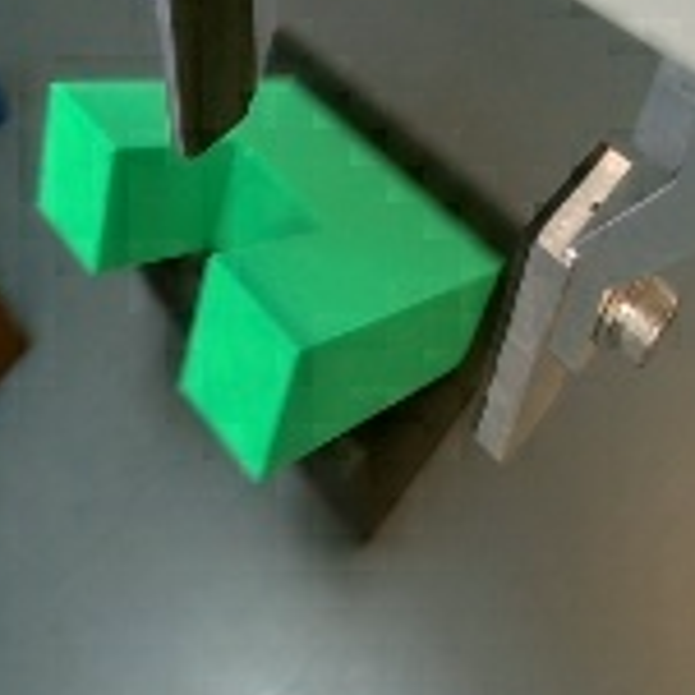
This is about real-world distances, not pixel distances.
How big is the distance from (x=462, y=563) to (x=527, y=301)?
0.438 ft

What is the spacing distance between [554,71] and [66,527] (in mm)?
233

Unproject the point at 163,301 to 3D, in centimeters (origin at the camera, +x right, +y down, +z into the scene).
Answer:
(-6.9, -1.3, 26.7)

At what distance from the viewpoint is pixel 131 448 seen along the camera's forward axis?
259 millimetres

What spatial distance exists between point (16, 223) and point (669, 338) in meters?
0.26

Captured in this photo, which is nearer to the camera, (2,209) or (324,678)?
(324,678)

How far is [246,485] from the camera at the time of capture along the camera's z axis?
0.25 meters

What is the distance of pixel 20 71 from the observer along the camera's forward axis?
34.0 cm

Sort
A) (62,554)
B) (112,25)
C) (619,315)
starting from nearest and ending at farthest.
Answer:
1. (619,315)
2. (62,554)
3. (112,25)

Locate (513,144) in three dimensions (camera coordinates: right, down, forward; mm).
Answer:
(65, -59, 291)

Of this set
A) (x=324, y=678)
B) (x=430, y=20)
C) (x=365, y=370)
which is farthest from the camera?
(x=430, y=20)

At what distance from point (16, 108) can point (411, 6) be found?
18.6 cm

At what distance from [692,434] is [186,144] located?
0.18 m

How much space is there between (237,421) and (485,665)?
0.10 meters

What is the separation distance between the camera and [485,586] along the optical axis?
228 millimetres

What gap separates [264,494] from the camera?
0.25m

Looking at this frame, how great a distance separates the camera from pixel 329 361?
0.564 ft

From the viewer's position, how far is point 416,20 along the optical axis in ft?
1.05

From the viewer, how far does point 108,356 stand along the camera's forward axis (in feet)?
0.90

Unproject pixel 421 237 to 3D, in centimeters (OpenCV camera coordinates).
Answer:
(2.2, -2.5, 22.7)

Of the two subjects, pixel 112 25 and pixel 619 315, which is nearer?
pixel 619 315

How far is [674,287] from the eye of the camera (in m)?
0.26

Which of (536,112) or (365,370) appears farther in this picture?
(536,112)
